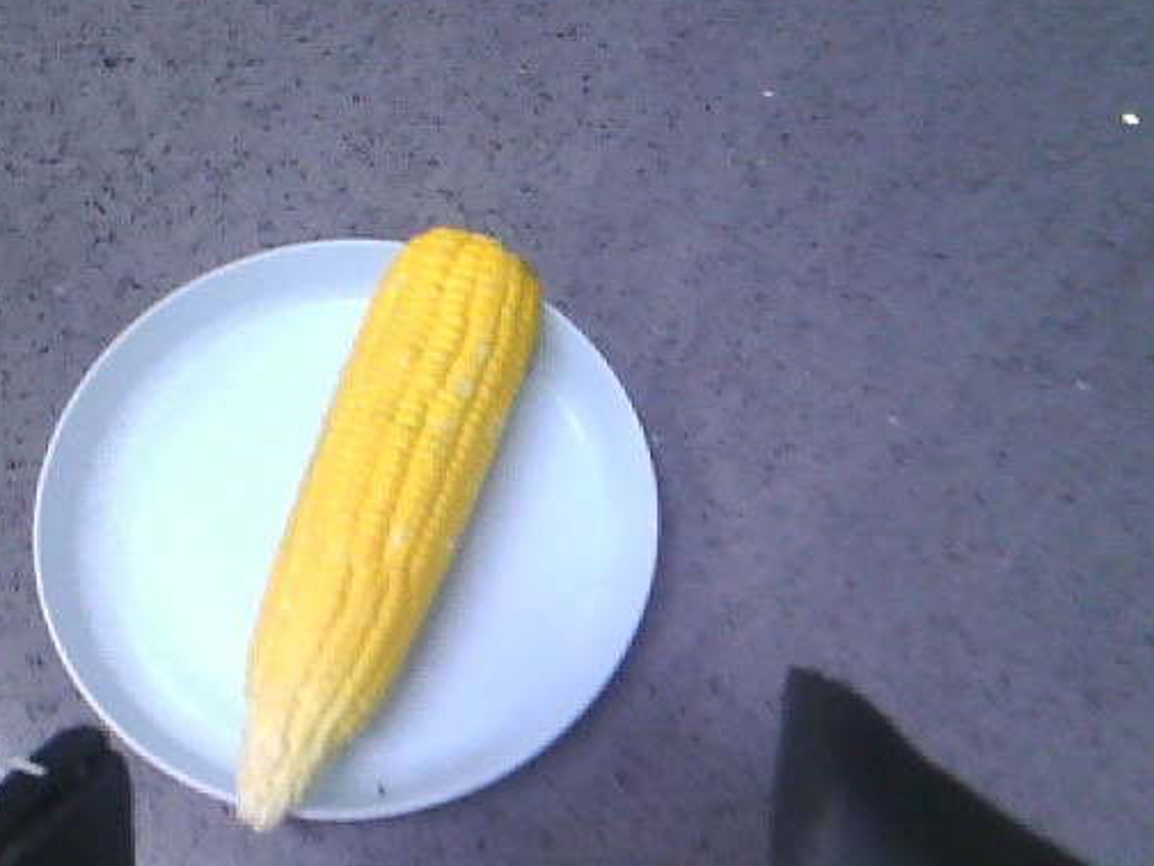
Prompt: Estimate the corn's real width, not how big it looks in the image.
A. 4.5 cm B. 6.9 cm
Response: A

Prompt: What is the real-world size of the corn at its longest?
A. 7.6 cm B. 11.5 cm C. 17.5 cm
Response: C

